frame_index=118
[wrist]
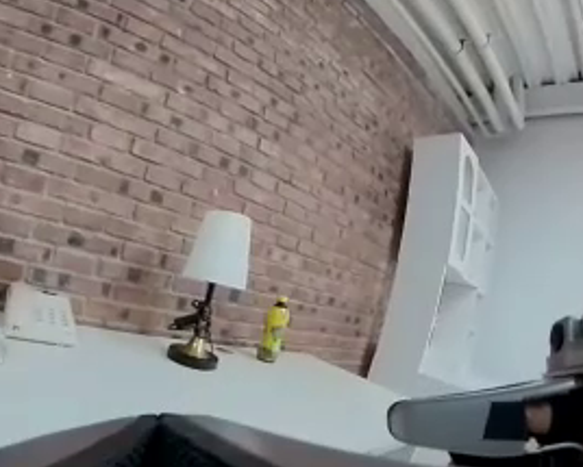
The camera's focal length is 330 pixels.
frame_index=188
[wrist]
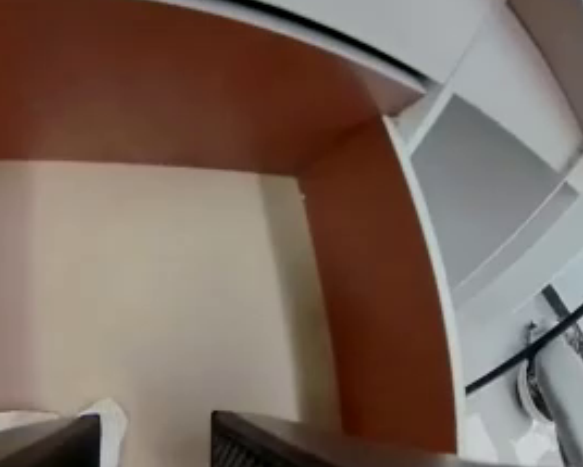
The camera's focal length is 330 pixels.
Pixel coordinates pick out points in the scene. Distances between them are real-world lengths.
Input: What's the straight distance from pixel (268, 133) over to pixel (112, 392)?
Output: 200 mm
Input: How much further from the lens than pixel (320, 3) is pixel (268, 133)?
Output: 95 mm
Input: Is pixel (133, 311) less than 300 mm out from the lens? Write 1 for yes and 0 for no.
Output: 1
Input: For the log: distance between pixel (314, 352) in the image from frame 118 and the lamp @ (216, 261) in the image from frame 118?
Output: 928 mm
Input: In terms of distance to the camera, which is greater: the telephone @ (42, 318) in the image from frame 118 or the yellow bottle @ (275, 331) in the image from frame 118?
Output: the yellow bottle
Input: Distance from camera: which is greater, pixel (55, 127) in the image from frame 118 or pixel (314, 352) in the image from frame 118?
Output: pixel (314, 352) in the image from frame 118
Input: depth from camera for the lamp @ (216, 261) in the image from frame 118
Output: 737 mm
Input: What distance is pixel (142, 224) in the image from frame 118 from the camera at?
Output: 859 mm
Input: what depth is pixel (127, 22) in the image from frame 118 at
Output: 797 mm
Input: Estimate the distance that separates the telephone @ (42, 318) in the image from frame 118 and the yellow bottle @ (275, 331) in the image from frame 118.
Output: 681 mm
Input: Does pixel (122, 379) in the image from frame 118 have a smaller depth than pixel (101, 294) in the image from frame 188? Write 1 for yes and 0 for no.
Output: 0
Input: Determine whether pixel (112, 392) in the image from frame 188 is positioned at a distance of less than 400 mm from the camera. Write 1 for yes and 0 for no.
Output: 1
